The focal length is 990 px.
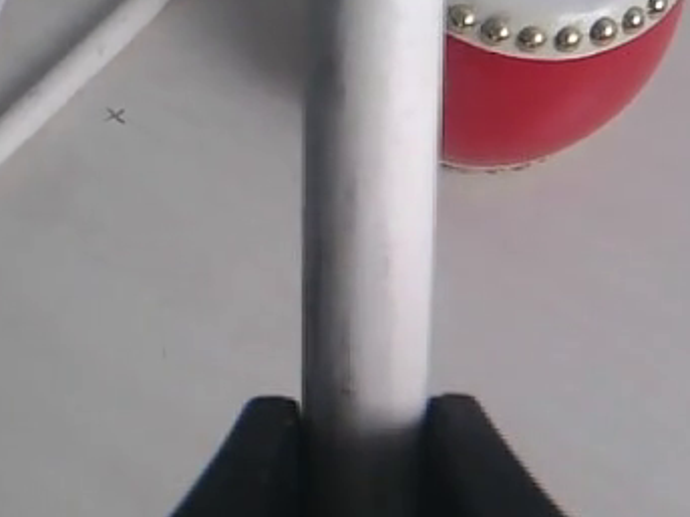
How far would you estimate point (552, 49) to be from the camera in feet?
1.078

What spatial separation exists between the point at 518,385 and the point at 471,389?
0.060 feet

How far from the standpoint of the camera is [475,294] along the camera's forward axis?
0.398 m

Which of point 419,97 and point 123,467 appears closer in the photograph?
point 419,97

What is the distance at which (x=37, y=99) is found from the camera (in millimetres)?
410

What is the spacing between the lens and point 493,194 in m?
0.416

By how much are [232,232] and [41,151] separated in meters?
0.085

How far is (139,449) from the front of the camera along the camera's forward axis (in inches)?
14.34

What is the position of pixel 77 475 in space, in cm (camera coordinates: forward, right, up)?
(35.9, -9.5, -7.7)

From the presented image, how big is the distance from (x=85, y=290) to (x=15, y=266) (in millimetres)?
29

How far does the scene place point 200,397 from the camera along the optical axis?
37.3 centimetres

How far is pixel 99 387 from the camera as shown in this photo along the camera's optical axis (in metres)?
0.371

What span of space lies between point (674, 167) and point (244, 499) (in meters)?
0.374

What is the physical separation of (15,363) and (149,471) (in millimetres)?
65

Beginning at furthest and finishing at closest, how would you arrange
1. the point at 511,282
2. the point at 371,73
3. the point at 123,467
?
1. the point at 511,282
2. the point at 123,467
3. the point at 371,73

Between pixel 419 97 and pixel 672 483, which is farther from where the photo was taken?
pixel 672 483

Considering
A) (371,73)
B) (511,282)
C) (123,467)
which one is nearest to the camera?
(371,73)

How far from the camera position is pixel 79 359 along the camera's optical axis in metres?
0.375

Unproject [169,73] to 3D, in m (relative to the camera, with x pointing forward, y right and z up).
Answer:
(0.424, -0.075, 0.080)

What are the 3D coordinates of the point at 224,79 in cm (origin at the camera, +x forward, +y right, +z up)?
(42.5, -5.2, 7.7)

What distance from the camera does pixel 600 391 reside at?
38.8cm

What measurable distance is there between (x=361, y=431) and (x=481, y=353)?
0.962 feet
